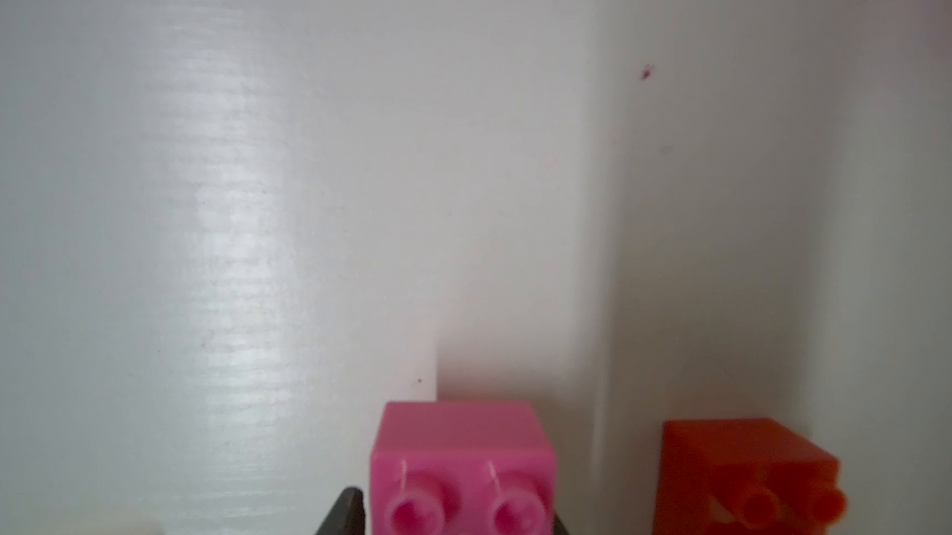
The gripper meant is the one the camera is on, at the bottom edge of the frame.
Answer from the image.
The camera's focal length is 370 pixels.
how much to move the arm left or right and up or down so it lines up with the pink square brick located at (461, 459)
I'd say 0.4 cm to the right and 3.6 cm up.
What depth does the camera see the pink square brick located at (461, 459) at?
I'd say 6.5 cm.
